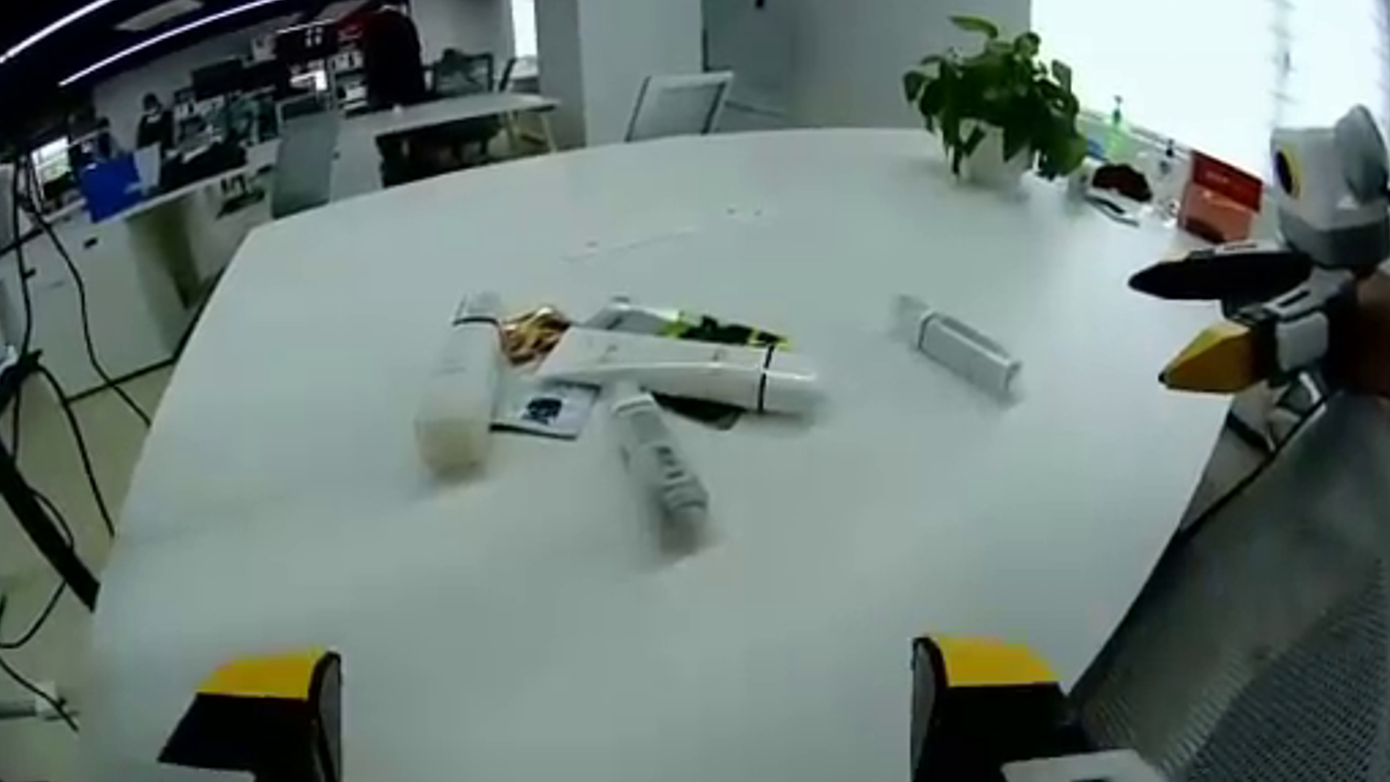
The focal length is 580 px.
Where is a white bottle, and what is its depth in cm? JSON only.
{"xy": [453, 426], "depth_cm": 32.4}
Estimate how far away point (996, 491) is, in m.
0.291
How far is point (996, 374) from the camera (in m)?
0.364
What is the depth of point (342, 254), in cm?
70.2
